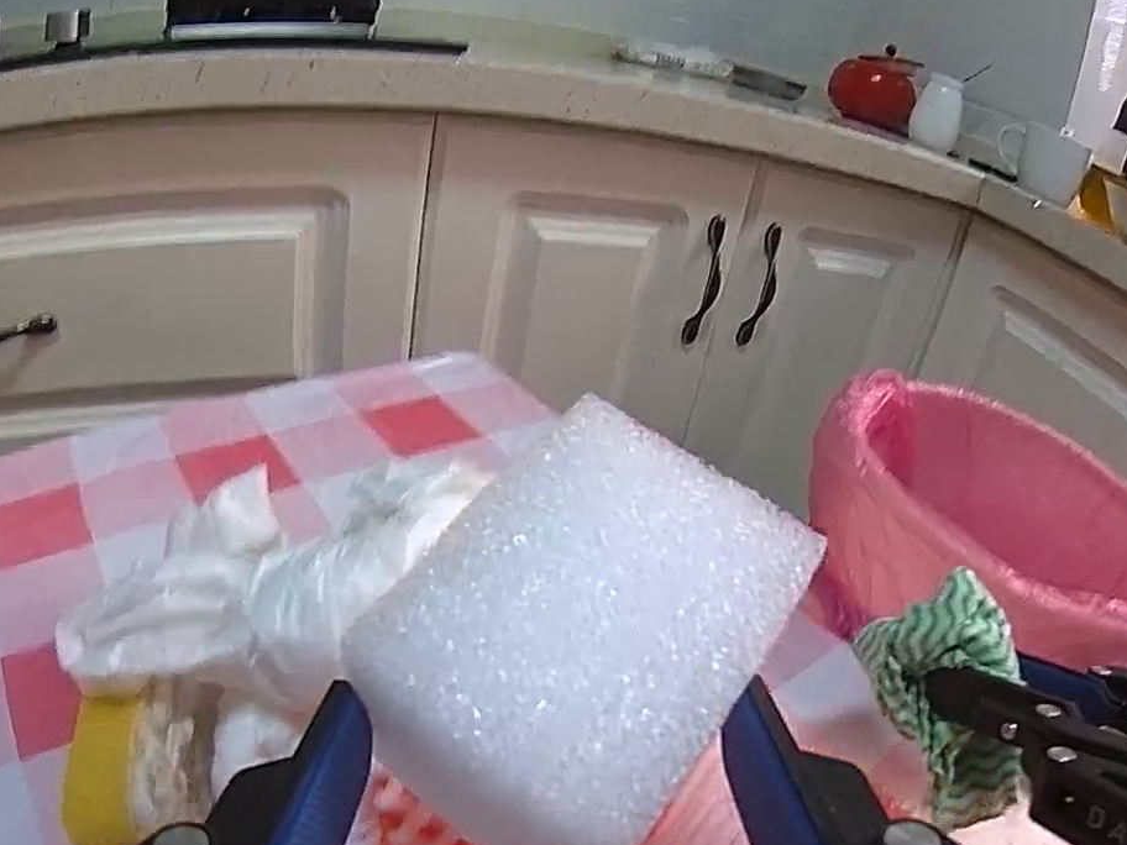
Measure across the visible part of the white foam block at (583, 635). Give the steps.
True size ≈ 5.0 cm
Edge pixels: (456, 522), (705, 744)
Size in pixels = √((705 - 456)² + (744 - 522)²) = 334 px
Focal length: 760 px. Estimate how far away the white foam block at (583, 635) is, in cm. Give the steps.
Distance from the camera = focal length × true size / size in pixels = 760 × 5.0 / 334 = 11.4 cm
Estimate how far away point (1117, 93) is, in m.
0.740
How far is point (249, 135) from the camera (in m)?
0.477
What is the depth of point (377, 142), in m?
0.515
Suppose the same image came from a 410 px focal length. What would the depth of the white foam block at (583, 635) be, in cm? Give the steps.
Distance from the camera = focal length × true size / size in pixels = 410 × 5.0 / 334 = 6.1 cm
